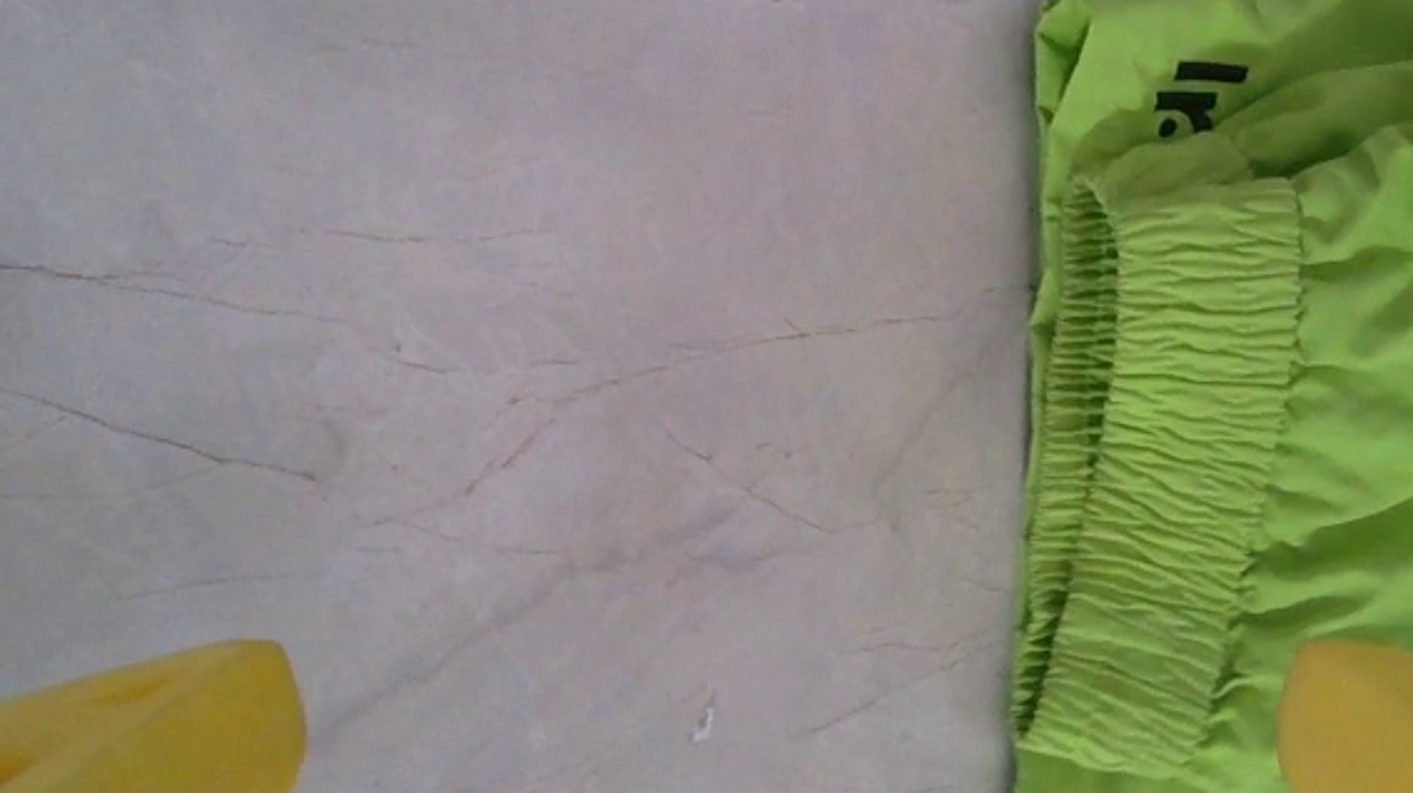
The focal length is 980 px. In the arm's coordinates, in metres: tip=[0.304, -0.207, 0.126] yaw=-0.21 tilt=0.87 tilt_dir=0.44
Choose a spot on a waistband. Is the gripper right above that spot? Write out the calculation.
Waistband: at (1157, 447)
Going straight down, the gripper lands at: (365, 542)
Gap right in the image ≈ 0.205 m
Gap up in the image ≈ 0.005 m
Image right, in the arm's axes = (cos(yaw), sin(yaw)) = (cos(-0.21), sin(-0.21)) = (0.978, -0.208)
Image up, in the arm's axes = (-sin(yaw), cos(yaw)) = (0.208, 0.978)
Move = gap right * image right + gap up * image up = 0.205 * (0.978, -0.208) + 0.005 * (0.208, 0.978) = (0.202, -0.038) m
New position = tip + move = (0.304, -0.207) + (0.202, -0.038) = (0.506, -0.245) m
Length of the move = sqrt(0.202^2 + (-0.038)^2) = 0.206 m
Lined up (within 0.02 m)? 0.206 >= 0.02, so no
